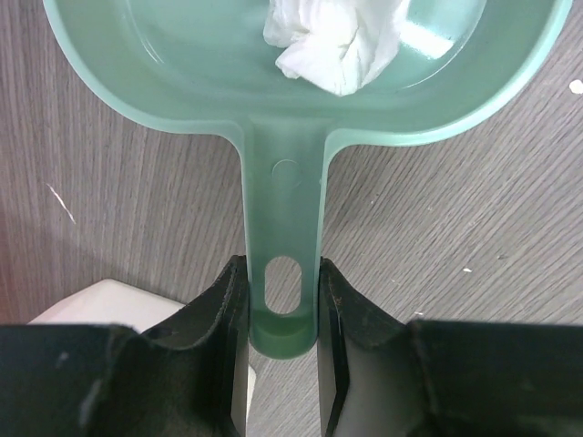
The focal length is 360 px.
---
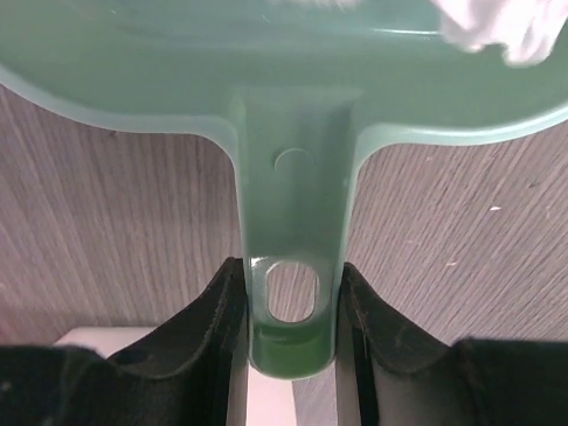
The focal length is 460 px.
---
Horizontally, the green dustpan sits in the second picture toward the left.
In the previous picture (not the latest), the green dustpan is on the left.
